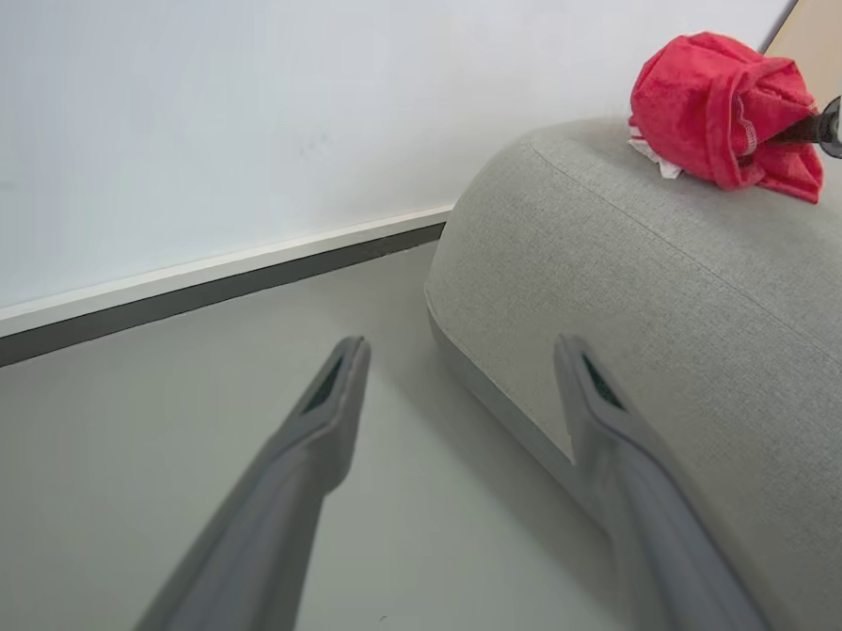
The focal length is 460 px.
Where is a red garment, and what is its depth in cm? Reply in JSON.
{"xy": [714, 108], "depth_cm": 34.2}
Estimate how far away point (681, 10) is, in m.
0.917
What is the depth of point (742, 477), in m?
0.336
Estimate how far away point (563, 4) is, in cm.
67.7
